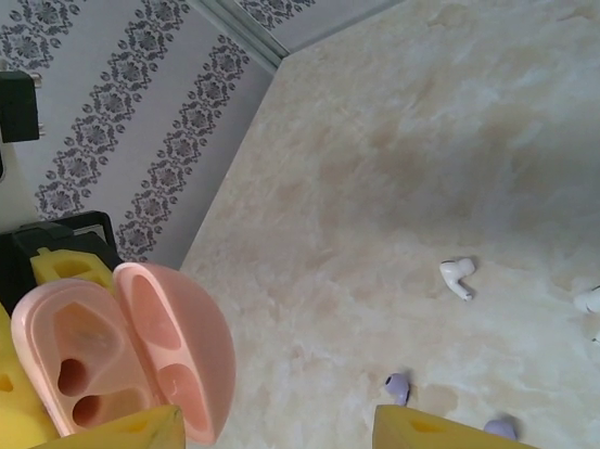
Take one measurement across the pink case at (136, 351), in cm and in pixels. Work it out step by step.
Physical size ≈ 4.9 cm
Edge pixels: (15, 344), (233, 357)
Size in pixels = √((233 − 15)² + (357 − 344)²) = 218 px
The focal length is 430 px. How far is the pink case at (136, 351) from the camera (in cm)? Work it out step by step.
Distance = focal length × physical size / size in pixels = 430 × 4.9 / 218 = 9.7 cm
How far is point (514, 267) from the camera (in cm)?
27.6
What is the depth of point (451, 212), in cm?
33.3
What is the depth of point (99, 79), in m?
0.672
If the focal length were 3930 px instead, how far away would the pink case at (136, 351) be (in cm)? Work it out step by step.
Distance = focal length × physical size / size in pixels = 3930 × 4.9 / 218 = 88.3 cm
